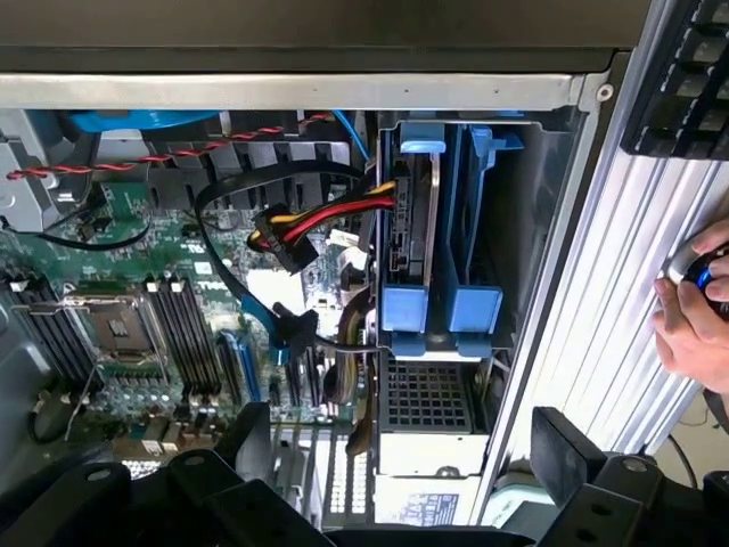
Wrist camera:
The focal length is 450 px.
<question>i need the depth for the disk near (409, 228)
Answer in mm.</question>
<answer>approximately 189 mm</answer>
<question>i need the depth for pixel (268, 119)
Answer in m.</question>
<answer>approximately 0.208 m</answer>
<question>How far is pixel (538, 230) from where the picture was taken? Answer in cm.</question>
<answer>approximately 19.9 cm</answer>
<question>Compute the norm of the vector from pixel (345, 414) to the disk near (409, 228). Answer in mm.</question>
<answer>approximately 333 mm</answer>
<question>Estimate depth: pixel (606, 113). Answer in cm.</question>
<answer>approximately 14.2 cm</answer>
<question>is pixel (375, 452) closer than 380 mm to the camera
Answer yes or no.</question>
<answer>yes</answer>
